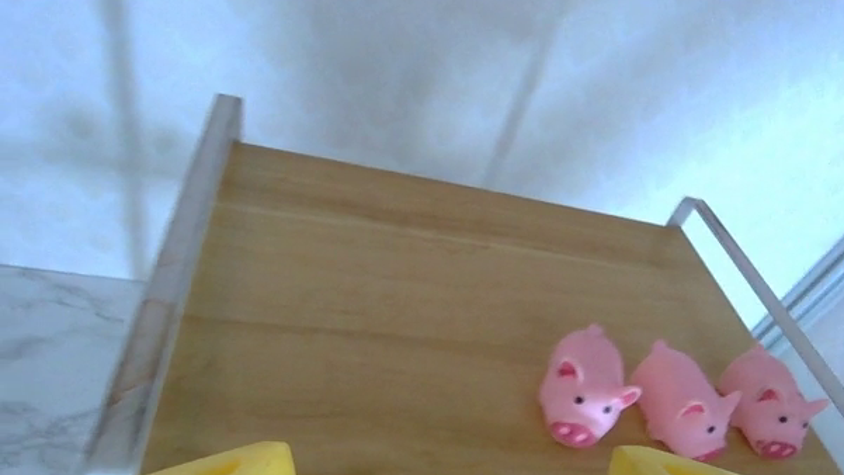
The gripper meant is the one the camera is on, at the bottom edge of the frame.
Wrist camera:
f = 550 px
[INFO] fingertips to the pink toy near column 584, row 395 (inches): 4.6
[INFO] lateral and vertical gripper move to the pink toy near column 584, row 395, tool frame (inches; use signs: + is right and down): [1.9, 2.2]
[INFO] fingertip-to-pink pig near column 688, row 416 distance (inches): 5.9
